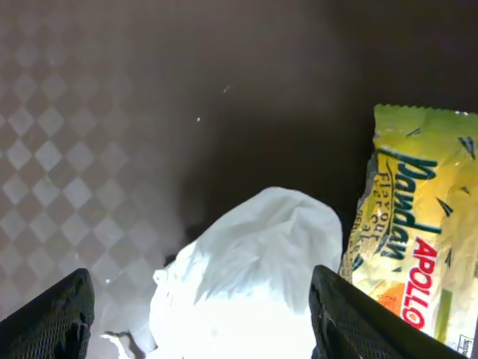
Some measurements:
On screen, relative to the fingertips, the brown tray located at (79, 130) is higher.
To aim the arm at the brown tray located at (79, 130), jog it 6 cm left and 3 cm up.
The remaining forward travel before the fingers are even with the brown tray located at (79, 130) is 8 cm.
